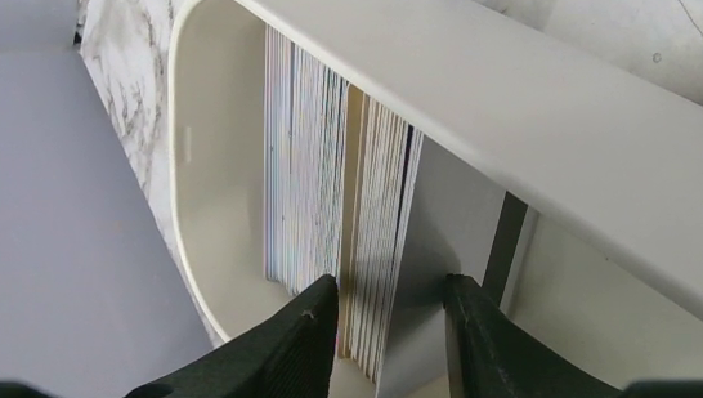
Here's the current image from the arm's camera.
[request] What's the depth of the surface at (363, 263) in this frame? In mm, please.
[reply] 137 millimeters
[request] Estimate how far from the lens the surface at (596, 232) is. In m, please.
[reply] 0.072 meters
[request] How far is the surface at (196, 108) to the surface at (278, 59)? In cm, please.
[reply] 2.5 centimeters
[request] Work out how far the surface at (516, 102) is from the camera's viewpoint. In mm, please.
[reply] 103 millimeters
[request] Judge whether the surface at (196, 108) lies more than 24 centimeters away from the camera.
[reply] no
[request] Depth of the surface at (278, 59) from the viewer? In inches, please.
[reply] 5.8 inches
